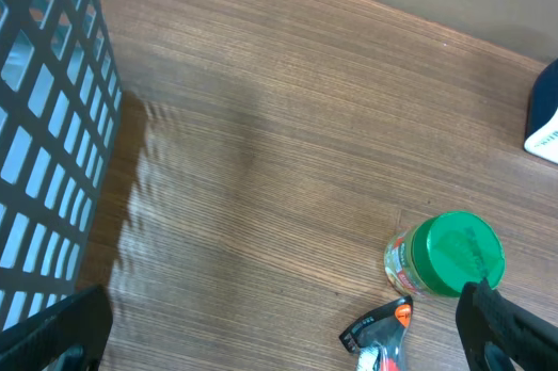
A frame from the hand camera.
Is it an upward or downward move in the gripper's image to point at the blue-grey basket at (x=32, y=87)?
Answer:
up
Need depth of the blue-grey basket at (x=32, y=87) from the camera. In cm, please. Just the number.
Answer:
16.9
The blue-grey basket at (x=32, y=87) sits on which side of the fingers, left or right?
Answer:
left
